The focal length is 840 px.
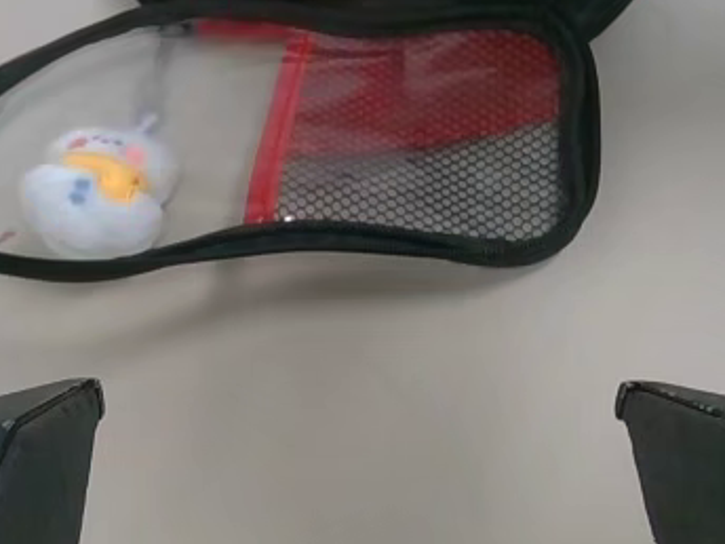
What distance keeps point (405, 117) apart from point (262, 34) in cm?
9.4

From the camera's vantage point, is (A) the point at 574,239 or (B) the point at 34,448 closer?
(B) the point at 34,448

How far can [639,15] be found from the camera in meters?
0.326

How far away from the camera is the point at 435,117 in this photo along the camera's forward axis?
323 millimetres

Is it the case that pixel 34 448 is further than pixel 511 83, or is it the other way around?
pixel 511 83

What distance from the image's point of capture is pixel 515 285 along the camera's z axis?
27.2cm

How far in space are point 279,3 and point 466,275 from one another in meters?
0.178

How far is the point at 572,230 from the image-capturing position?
0.277 meters

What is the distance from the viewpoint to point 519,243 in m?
0.278

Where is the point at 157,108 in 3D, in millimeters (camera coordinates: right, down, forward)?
(-92, -72, 368)

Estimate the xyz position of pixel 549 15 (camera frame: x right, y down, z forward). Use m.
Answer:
(0.070, -0.096, 0.326)

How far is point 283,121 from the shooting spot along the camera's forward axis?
34.2 cm

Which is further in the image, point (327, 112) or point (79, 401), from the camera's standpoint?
point (327, 112)

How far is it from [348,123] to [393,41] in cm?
4.5

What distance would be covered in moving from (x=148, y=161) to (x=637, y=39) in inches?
7.76

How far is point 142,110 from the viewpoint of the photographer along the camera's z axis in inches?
14.60

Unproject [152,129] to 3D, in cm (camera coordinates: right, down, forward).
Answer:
(-9.2, -6.2, 36.1)

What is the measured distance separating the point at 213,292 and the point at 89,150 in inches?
3.98

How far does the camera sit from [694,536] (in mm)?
86

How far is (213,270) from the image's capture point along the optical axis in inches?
11.91

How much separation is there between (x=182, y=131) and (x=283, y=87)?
0.155 feet
